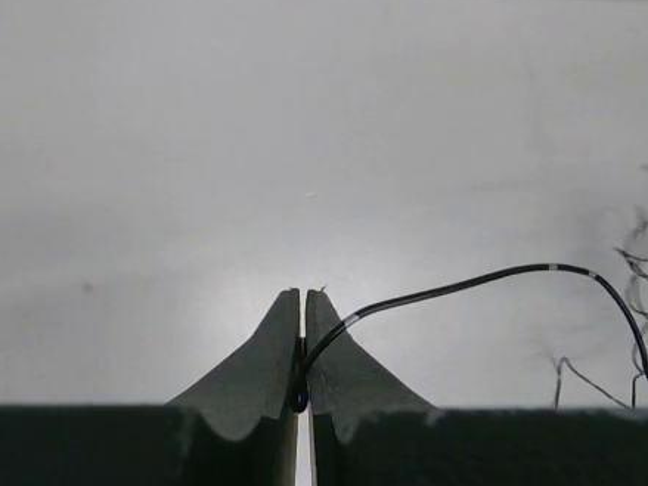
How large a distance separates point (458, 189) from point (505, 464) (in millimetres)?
346

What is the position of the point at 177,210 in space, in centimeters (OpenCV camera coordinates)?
(-8.5, -1.8, 31.9)

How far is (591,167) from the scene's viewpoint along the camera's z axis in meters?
0.393

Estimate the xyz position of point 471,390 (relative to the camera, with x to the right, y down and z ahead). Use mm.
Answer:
(89, 92, 359)

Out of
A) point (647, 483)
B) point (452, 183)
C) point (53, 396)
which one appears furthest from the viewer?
point (452, 183)

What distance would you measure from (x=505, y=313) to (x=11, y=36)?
331mm

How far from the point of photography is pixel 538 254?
377mm

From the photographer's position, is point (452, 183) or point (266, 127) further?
point (452, 183)

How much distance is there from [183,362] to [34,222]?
0.110 m

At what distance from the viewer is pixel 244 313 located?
0.326 meters

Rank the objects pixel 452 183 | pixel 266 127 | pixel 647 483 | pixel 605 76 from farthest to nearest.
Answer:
1. pixel 605 76
2. pixel 452 183
3. pixel 266 127
4. pixel 647 483

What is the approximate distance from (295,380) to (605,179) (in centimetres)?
36.9

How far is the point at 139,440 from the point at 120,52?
1.072ft

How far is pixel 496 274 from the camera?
369mm

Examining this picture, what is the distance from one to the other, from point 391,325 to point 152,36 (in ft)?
0.718

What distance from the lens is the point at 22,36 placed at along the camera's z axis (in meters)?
0.302

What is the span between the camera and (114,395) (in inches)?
11.96

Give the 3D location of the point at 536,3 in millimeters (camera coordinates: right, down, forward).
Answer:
(142, -162, 391)

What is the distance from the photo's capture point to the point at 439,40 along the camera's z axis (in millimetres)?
370

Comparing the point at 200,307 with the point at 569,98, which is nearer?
the point at 200,307

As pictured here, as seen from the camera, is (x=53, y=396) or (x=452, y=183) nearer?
(x=53, y=396)

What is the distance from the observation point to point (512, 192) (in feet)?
1.234

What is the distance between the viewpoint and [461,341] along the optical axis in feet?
1.180
